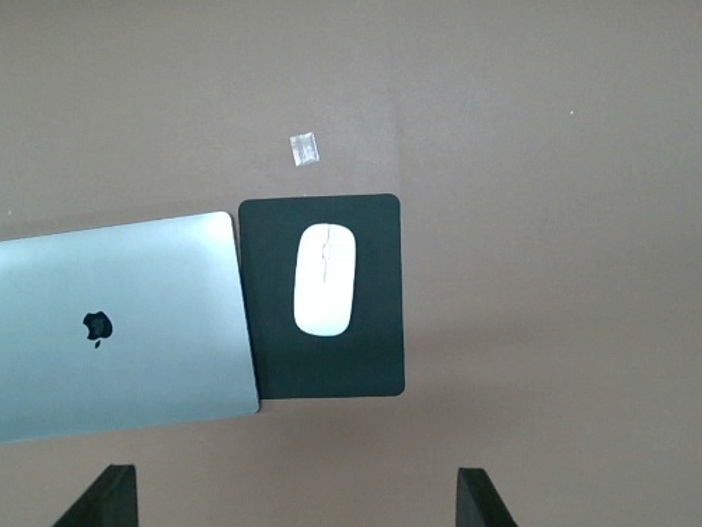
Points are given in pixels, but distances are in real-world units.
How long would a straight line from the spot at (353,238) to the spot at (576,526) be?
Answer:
38.4 centimeters
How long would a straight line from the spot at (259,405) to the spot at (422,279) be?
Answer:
21.3 centimeters
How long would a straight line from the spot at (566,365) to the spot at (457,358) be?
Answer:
11.2 centimeters
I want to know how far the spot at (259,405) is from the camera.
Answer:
56.2 centimeters
